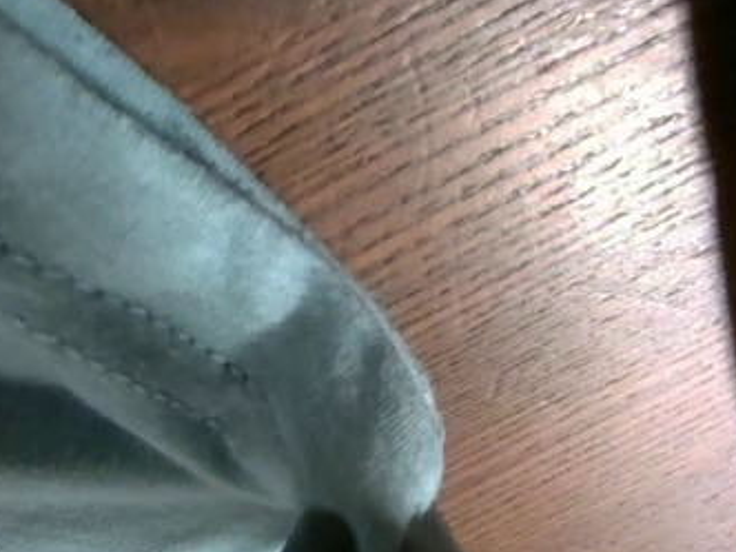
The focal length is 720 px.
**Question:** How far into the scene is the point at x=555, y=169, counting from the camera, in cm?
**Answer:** Roughly 7.6 cm.

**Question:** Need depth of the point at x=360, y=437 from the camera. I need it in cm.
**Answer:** Roughly 8.6 cm.

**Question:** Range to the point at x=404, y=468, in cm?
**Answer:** Roughly 8.9 cm.

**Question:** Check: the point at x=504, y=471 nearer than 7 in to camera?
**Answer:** Yes.

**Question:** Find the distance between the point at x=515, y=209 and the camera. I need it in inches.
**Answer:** Roughly 3.1 in.

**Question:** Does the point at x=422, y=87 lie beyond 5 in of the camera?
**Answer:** No.

